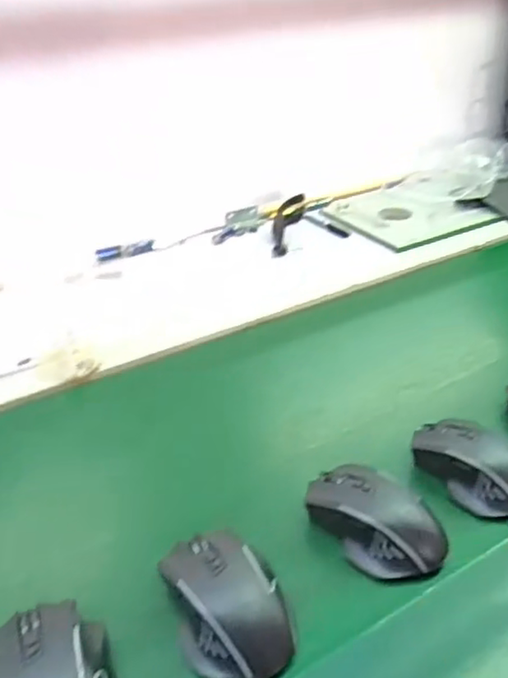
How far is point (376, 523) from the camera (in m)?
0.48
